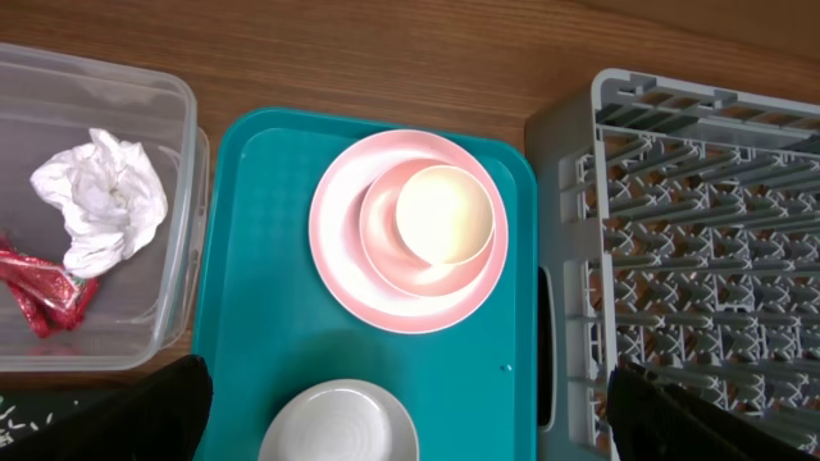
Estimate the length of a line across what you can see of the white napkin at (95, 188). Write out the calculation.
Actual size ≈ 8.8 cm
Edges: (74, 147), (129, 256)
Size in pixels = √((129 - 74)² + (256 - 147)²) = 122 px
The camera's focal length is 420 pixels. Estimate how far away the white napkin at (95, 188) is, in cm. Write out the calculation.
Distance from the camera = focal length · actual size / size in pixels = 420 · 8.8 / 122 = 30.3 cm
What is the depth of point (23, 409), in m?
0.30
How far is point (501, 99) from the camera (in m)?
0.45
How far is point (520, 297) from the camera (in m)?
0.41
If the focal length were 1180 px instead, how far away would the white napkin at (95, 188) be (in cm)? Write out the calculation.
Distance from the camera = focal length · actual size / size in pixels = 1180 · 8.8 / 122 = 85.1 cm
